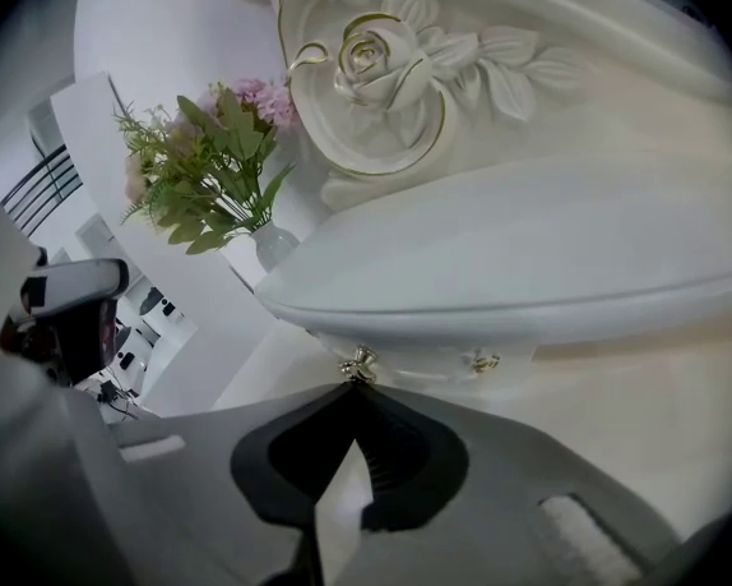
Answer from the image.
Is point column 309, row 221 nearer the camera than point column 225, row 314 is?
Yes.

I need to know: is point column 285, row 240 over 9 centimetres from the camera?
Yes.

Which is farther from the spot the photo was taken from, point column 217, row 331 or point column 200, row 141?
Point column 217, row 331.

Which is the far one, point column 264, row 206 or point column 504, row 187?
Point column 264, row 206.

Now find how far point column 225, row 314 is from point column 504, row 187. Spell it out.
Eighty-two centimetres.

